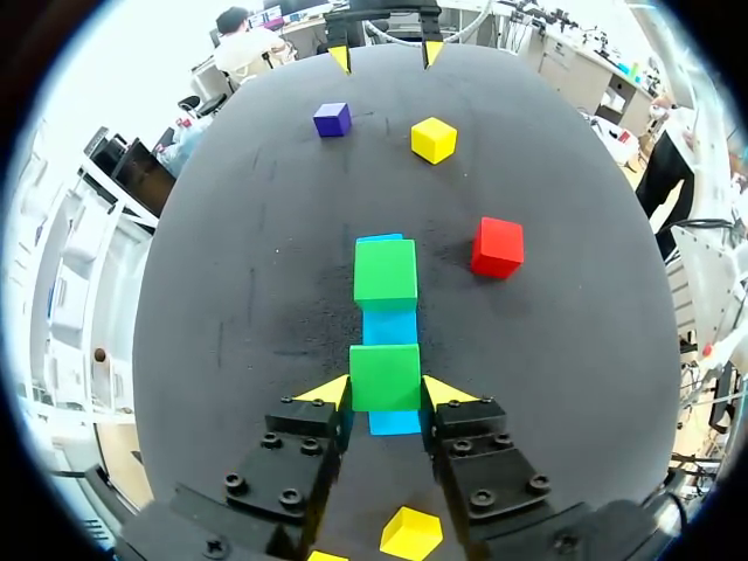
Q: Suppose a straight sweep across the picture passes the purple cube near column 333, row 116 and then the red cube near column 497, row 246. Does it end on the left or right side?
A: right
Q: Pushing it away from the image centre, which direction does the red cube near column 497, row 246 go: right or left?
A: right
